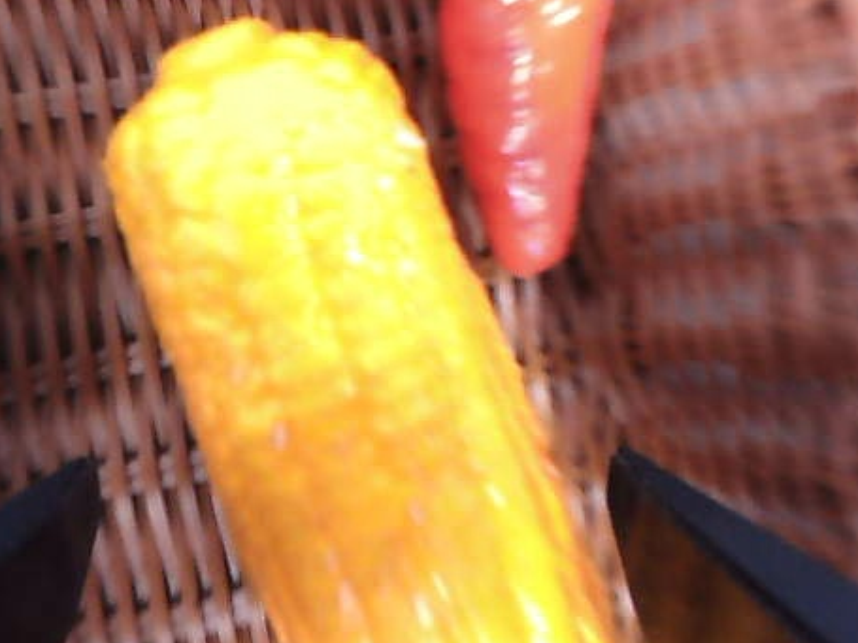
The arm's lateral step to align the jaws with the corn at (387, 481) is 0.003 m right.
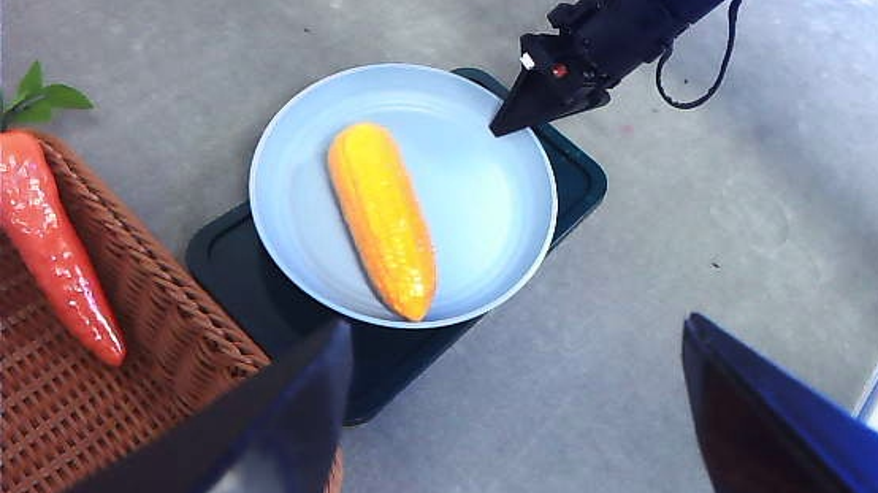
The arm's lateral step to align the jaws with the brown wicker basket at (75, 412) is 0.239 m left.
